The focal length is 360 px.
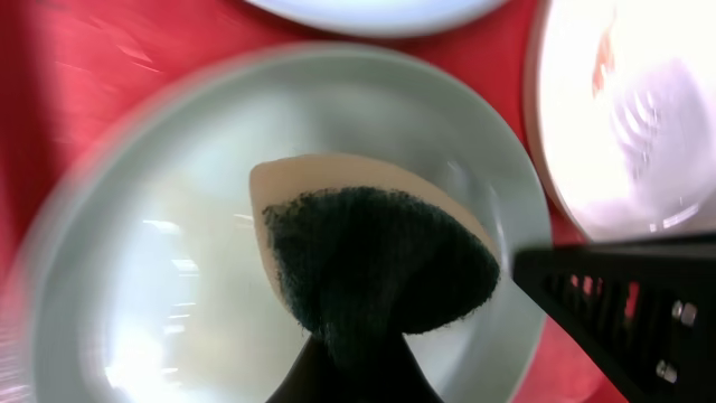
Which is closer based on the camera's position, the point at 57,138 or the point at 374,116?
the point at 57,138

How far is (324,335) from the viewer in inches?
2.97

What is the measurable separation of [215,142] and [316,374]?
0.083 meters

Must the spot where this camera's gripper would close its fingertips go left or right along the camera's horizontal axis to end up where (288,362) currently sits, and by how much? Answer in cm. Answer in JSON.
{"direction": "left", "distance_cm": 2.7}

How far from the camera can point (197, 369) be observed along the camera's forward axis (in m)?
0.129

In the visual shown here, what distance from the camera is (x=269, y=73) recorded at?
0.387 ft

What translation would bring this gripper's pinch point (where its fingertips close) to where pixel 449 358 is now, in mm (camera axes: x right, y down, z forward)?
(44, 41, 78)

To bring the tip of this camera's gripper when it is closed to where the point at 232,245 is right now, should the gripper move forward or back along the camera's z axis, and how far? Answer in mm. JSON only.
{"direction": "forward", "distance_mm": 29}

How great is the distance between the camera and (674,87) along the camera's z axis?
18.7 cm

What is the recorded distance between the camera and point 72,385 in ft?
0.377

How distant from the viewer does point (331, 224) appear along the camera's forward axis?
0.235 ft

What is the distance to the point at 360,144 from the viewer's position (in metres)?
0.134

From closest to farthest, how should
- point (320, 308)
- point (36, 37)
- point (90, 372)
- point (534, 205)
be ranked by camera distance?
point (320, 308)
point (36, 37)
point (90, 372)
point (534, 205)

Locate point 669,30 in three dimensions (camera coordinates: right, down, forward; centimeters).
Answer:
(15.3, -8.5, 17.7)

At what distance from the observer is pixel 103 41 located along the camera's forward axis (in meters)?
0.101

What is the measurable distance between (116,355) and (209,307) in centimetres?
3.2

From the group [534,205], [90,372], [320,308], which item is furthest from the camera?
[534,205]

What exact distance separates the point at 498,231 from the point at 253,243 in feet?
0.341

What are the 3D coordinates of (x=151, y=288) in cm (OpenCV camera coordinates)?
(-6.7, 2.8, 11.8)

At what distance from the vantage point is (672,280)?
108 mm

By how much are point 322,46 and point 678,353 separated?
149 mm

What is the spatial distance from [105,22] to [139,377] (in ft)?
0.368

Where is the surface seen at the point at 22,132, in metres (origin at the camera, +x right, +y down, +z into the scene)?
(-0.090, -0.019, 0.096)

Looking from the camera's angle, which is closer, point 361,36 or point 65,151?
point 65,151

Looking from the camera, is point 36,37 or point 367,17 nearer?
point 36,37

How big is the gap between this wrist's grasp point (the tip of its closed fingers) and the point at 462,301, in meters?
0.030
